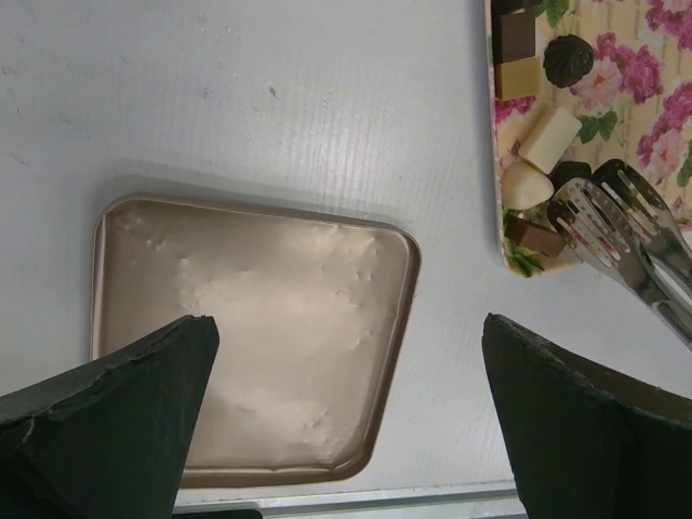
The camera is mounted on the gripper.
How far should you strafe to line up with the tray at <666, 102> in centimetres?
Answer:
Something like 21.5cm right.
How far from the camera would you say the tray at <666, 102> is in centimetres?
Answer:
Approximately 31.5cm.
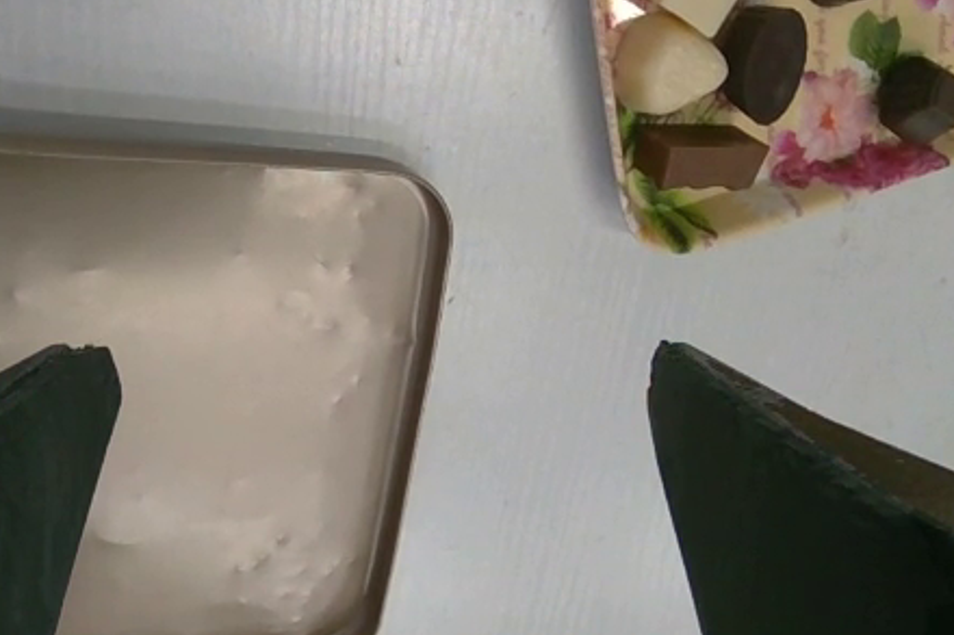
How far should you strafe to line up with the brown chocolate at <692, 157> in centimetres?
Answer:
Something like 9.5cm right.
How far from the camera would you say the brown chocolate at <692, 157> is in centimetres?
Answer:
Approximately 28.6cm.
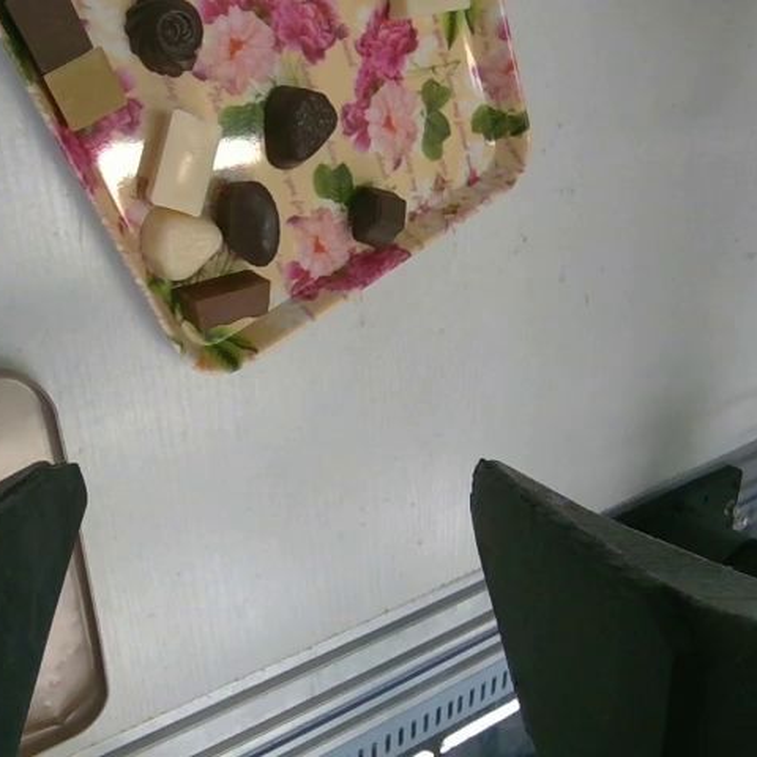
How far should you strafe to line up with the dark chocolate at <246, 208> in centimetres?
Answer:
Something like 1.2cm left.
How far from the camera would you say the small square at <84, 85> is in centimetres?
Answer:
Approximately 23.8cm.
